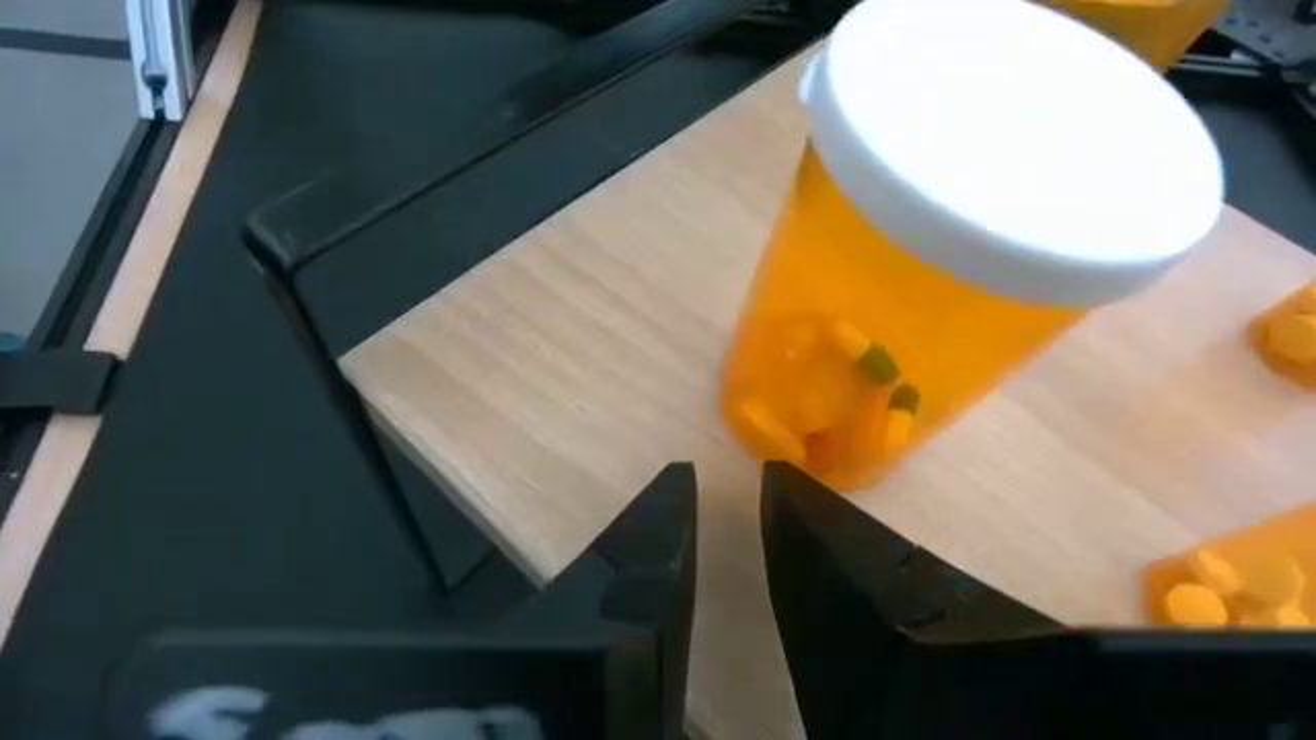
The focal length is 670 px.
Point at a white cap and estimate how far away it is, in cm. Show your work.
Location: (1012, 144)
Endpoints: (827, 46), (1193, 246)
Size in pixels = sqrt((1193 - 827)^2 + (246 - 46)^2) = 417 px
Actual size ≈ 4.1 cm
Distance = focal length * actual size / size in pixels = 670 * 4.1 / 417 = 6.6 cm
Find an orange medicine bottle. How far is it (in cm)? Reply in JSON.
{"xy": [1008, 192], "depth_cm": 6.3}
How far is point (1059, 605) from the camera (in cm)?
11.2
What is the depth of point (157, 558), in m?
0.227
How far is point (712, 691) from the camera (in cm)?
9.6
